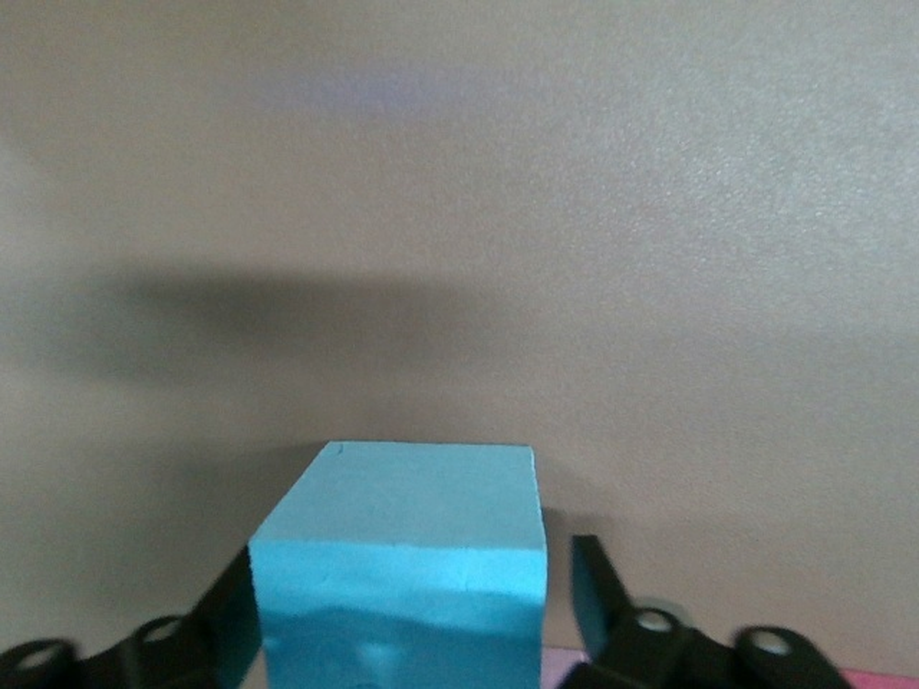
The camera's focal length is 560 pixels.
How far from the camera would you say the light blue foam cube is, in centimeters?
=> 10.9 cm
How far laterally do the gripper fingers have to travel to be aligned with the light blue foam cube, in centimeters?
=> Left: 0.2 cm
